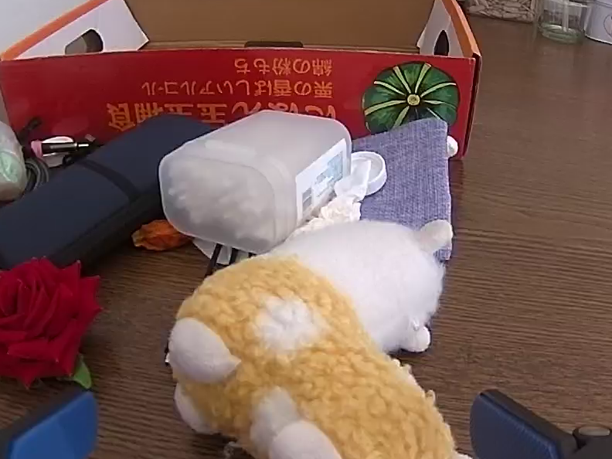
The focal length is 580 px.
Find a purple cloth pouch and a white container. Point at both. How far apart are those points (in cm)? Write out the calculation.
Purple cloth pouch: at (415, 196), depth ~ 30.8 cm
White container: at (243, 185), depth ~ 25.8 cm
Offset across the image ~ 9.0 cm
Depth offset = 30.8 - 25.8 = 5.0 cm
Straight-line distance = sqrt(offset across the image**2 + depth offset**2) = sqrt(9.0**2 + 5.0**2) = 10.3 cm
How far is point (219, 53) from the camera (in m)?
0.34
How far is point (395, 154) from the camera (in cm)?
33.5
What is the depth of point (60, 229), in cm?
27.2
